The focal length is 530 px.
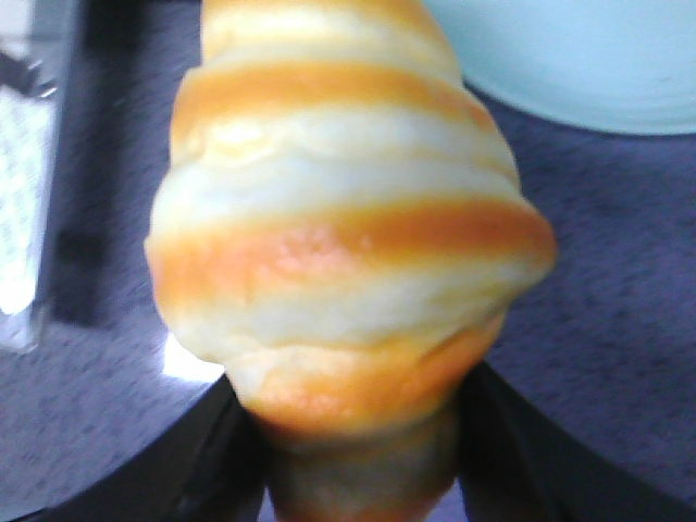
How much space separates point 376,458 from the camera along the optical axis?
0.087 meters

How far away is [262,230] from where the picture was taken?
0.081 metres

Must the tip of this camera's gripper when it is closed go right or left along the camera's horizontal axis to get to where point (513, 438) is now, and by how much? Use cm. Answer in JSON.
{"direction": "right", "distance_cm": 2.3}

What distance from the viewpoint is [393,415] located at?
83mm

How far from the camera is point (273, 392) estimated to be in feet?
0.281

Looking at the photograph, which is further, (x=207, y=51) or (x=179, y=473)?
(x=207, y=51)

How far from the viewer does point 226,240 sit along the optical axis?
82 mm

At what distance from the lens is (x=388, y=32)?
99 mm

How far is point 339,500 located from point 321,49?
3.00 inches

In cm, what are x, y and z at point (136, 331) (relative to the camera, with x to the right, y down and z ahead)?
(-9.1, 3.6, 23.5)

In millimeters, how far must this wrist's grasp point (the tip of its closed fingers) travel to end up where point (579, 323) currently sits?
122

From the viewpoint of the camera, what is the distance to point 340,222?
8.0 cm

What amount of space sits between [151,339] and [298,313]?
17.4cm

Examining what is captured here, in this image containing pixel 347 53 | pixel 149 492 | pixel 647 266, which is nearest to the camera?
pixel 149 492

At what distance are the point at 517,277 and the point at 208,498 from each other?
5.8 centimetres

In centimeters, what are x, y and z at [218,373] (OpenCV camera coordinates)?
(-5.4, 5.3, 22.8)

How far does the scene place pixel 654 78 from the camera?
0.203m

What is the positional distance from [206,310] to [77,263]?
186 mm

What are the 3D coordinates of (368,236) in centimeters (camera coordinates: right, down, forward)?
(0.3, -0.2, 7.9)

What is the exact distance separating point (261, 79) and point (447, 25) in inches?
5.77

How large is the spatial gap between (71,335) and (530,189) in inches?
8.12

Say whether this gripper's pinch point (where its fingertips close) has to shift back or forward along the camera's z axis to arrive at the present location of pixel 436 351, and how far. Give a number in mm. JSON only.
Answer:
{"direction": "back", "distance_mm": 30}

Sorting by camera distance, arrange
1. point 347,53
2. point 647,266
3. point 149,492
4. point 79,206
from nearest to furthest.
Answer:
1. point 149,492
2. point 347,53
3. point 647,266
4. point 79,206

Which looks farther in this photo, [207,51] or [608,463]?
[207,51]

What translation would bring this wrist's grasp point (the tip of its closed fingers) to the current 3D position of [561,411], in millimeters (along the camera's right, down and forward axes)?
(78, 29, 85)

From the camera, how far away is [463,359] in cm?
9.2
